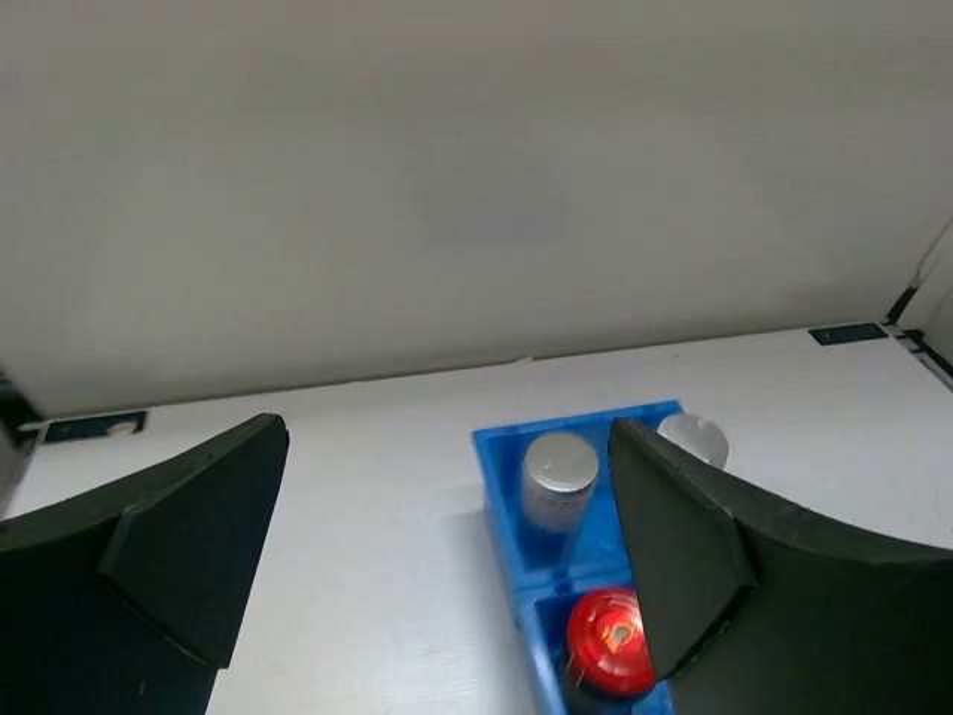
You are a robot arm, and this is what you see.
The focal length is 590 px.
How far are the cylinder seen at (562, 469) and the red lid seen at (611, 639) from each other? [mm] 123 millimeters.
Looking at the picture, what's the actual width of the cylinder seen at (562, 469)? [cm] 5.5 centimeters.
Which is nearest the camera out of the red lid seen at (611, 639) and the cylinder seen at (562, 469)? The red lid.
